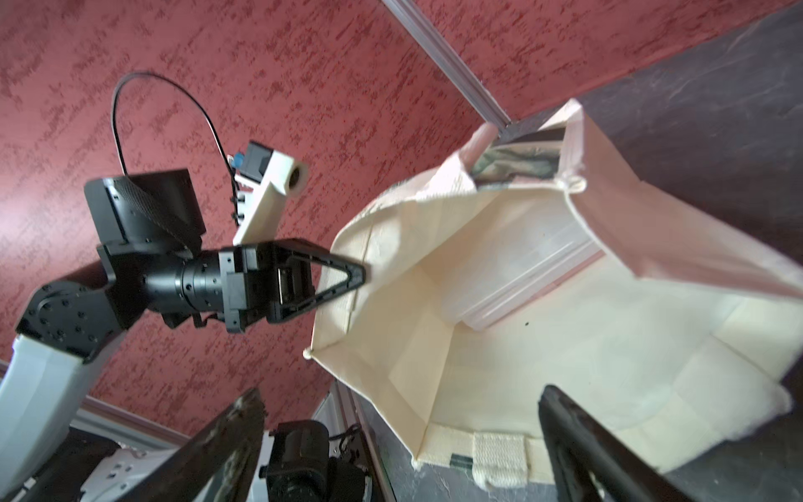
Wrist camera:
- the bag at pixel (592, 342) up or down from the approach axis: Down.
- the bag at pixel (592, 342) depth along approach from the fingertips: 14.7 centimeters.
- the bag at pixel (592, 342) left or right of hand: Right.
